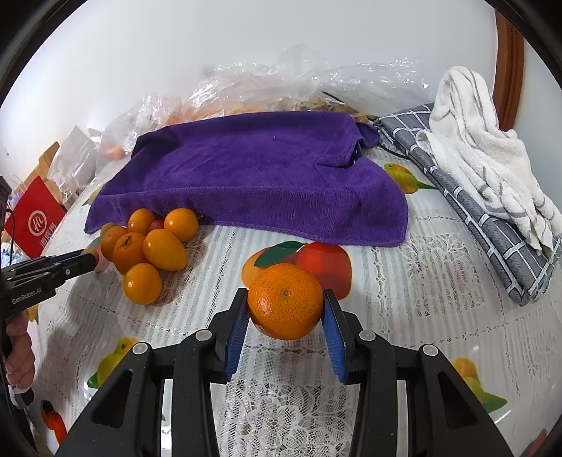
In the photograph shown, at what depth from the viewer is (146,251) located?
15.2cm

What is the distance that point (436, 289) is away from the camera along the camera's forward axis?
0.14 metres

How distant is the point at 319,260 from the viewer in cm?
16.5

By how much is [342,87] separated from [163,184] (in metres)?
0.29

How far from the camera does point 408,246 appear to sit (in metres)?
0.16

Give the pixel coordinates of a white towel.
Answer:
(485, 158)

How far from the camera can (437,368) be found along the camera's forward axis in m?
0.05

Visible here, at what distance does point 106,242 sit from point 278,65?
367 millimetres

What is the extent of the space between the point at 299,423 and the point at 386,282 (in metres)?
0.11

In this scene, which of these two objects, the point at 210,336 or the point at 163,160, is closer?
the point at 210,336

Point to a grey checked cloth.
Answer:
[492,239]

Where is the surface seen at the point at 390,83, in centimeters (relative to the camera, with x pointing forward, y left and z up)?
(23.6, -15.9, 23.5)

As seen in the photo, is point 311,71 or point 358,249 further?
point 311,71

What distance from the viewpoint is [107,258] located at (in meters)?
0.17

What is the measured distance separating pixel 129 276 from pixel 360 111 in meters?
0.40

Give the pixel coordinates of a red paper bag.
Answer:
(33, 214)

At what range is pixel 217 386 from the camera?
0.11 metres

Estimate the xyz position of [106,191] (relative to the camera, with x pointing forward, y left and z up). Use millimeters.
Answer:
(217, 244, 66)

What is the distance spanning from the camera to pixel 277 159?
10.23 inches

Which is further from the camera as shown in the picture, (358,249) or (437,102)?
(437,102)
